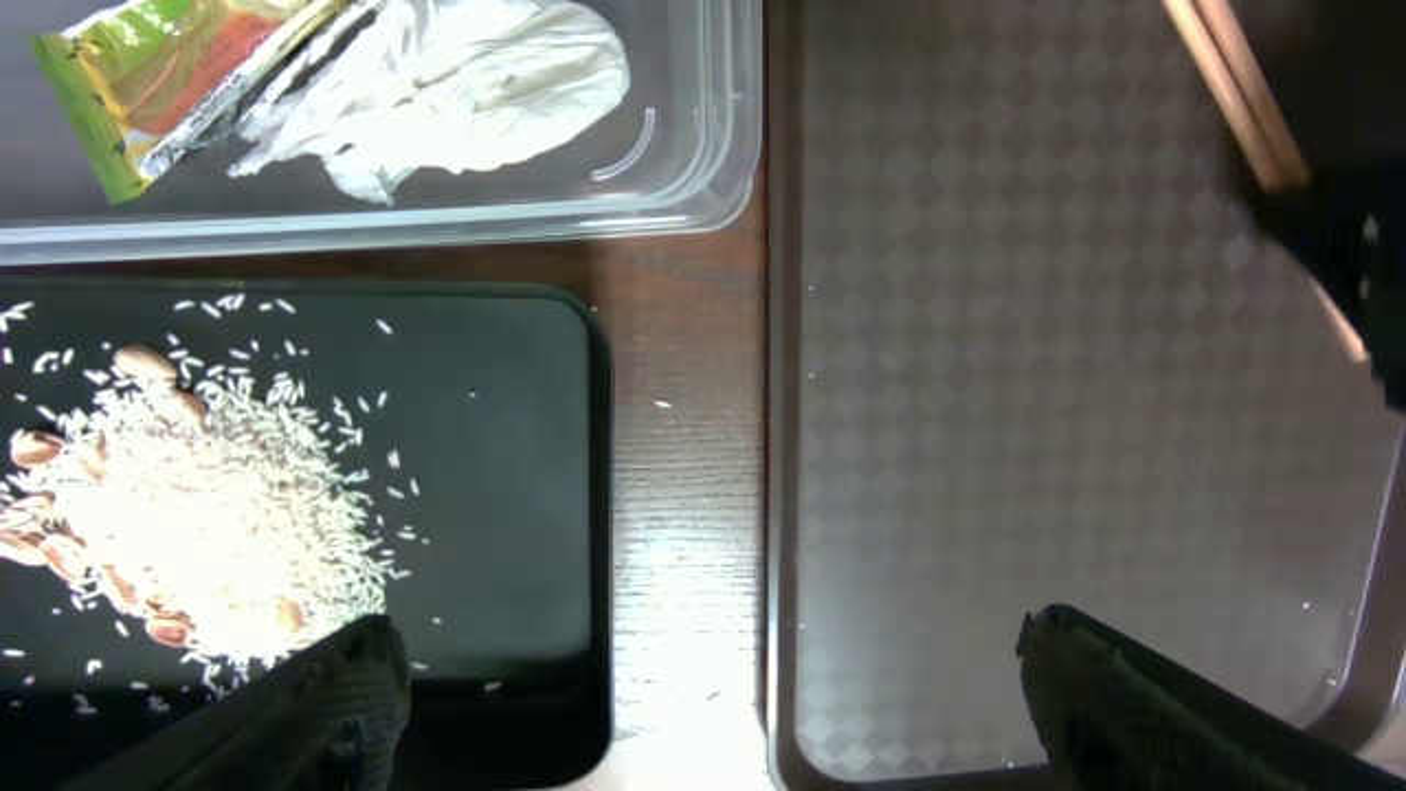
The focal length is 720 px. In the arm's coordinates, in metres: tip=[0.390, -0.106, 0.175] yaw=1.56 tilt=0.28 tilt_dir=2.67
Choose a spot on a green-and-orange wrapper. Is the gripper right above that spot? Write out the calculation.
Green-and-orange wrapper: pixel (154, 78)
Where the gripper would land: (645, 387)
Error right in the image ≈ -0.143 m
Error up in the image ≈ 0.099 m
Image right, in the arm's axes = (cos(yaw), sin(yaw)) = (cos(1.56), sin(1.56)) = (0.011, 1.000)
Image up, in the arm's axes = (-sin(yaw), cos(yaw)) = (-1.000, 0.011)
Move = error right * image right + error up * image up = -0.143 * (0.011, 1.000) + 0.099 * (-1.000, 0.011) = (-0.101, -0.142) m
New position = tip + move = (0.390, -0.106) + (-0.101, -0.142) = (0.289, -0.248) m
Length of the move = sqrt((-0.101)^2 + (-0.142)^2) = 0.174 m
Lined up (within 0.02 m)? 0.174 >= 0.02, so no
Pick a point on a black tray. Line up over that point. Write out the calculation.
Black tray: pixel (508, 484)
Where the gripper would land: (645, 387)
Error right in the image ≈ -0.053 m
Error up in the image ≈ -0.037 m
Image right, in the arm's axes = (cos(yaw), sin(yaw)) = (cos(1.56), sin(1.56)) = (0.011, 1.000)
Image up, in the arm's axes = (-sin(yaw), cos(yaw)) = (-1.000, 0.011)
Move = error right * image right + error up * image up = -0.053 * (0.011, 1.000) + (-0.037) * (-1.000, 0.011) = (0.036, -0.053) m
New position = tip + move = (0.390, -0.106) + (0.036, -0.053) = (0.426, -0.159) m
Length of the move = sqrt(0.036^2 + (-0.053)^2) = 0.064 m
Lined up already (within 0.02 m)? 0.064 >= 0.02, so no
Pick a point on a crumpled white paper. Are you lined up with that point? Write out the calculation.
Crumpled white paper: pixel (464, 91)
Where the gripper would land: (645, 387)
Error right in the image ≈ -0.056 m
Error up in the image ≈ 0.097 m
Image right, in the arm's axes = (cos(yaw), sin(yaw)) = (cos(1.56), sin(1.56)) = (0.011, 1.000)
Image up, in the arm's axes = (-sin(yaw), cos(yaw)) = (-1.000, 0.011)
Move = error right * image right + error up * image up = -0.056 * (0.011, 1.000) + 0.097 * (-1.000, 0.011) = (-0.098, -0.055) m
New position = tip + move = (0.390, -0.106) + (-0.098, -0.055) = (0.292, -0.161) m
Length of the move = sqrt((-0.098)^2 + (-0.055)^2) = 0.112 m
Lined up (within 0.02 m)? 0.112 >= 0.02, so no
